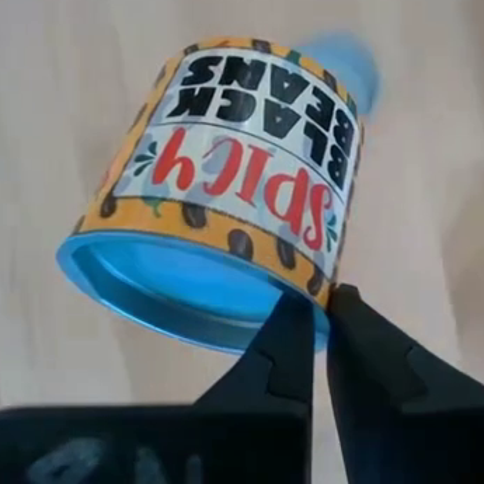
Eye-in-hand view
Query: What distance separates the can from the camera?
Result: Roughly 84 mm.
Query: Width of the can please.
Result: The can: about 54 mm.
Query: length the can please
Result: Probably 83 mm.
